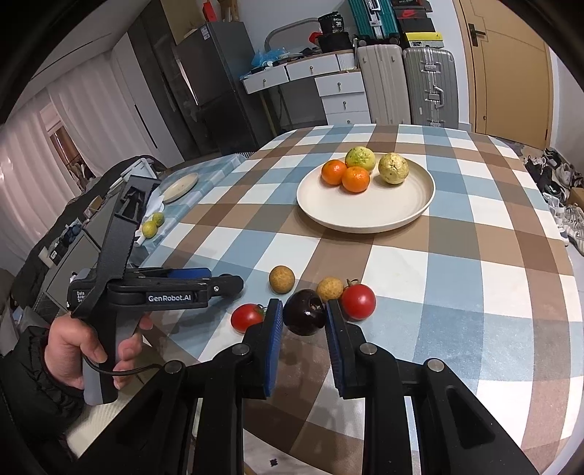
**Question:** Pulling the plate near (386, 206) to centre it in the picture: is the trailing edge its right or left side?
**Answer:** right

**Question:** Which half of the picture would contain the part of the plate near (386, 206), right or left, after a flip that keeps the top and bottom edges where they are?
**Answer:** left

